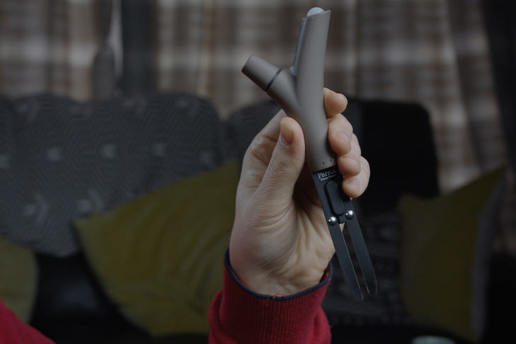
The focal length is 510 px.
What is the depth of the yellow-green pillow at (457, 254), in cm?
115.2
